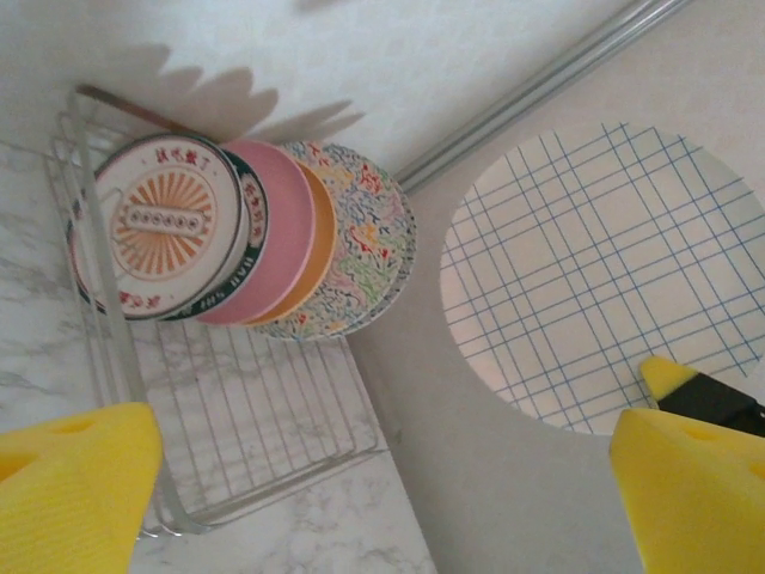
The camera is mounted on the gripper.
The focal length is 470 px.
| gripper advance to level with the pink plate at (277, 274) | 0.324 metres |
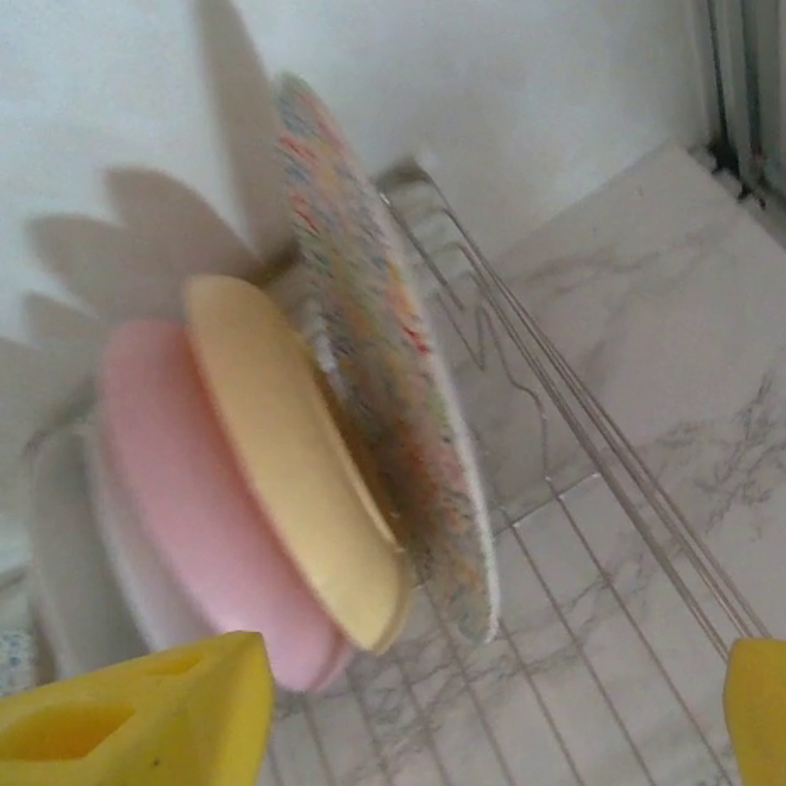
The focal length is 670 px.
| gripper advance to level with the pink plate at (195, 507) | 0.131 metres |
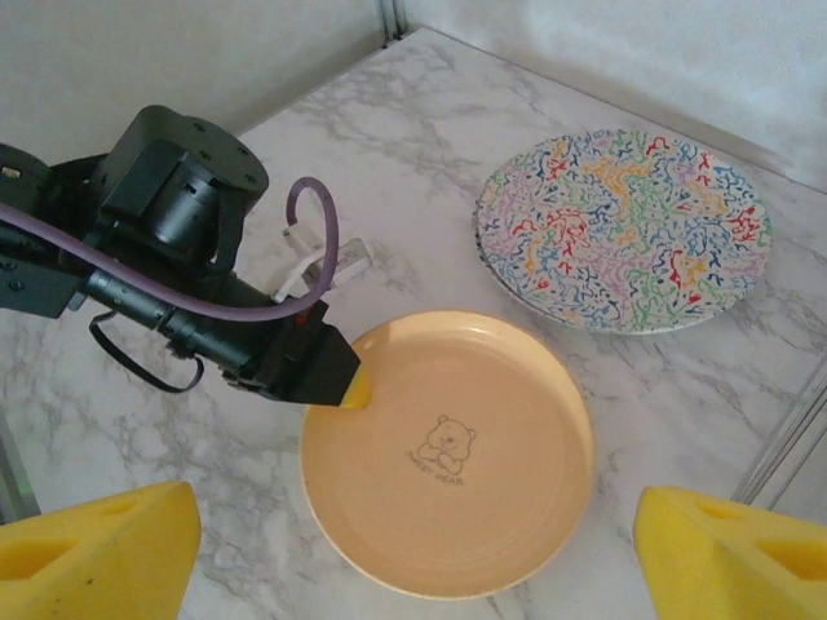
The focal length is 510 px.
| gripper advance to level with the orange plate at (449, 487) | 0.198 metres |
